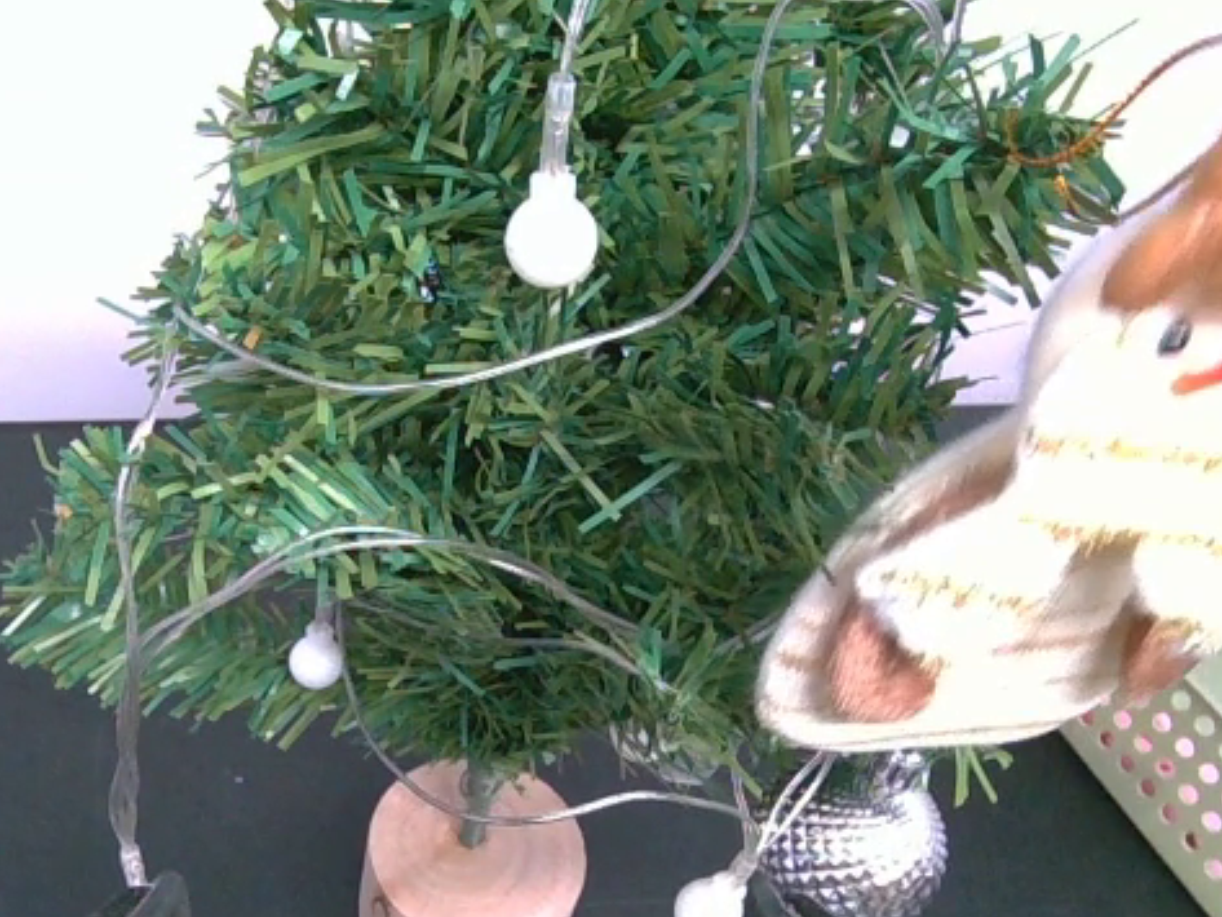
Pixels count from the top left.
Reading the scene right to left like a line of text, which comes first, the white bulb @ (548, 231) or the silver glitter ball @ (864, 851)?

the silver glitter ball

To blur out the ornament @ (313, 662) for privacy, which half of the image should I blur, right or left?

left

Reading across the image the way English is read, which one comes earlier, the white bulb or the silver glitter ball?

the white bulb

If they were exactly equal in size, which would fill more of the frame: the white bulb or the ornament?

the white bulb

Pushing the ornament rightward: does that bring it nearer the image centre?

yes

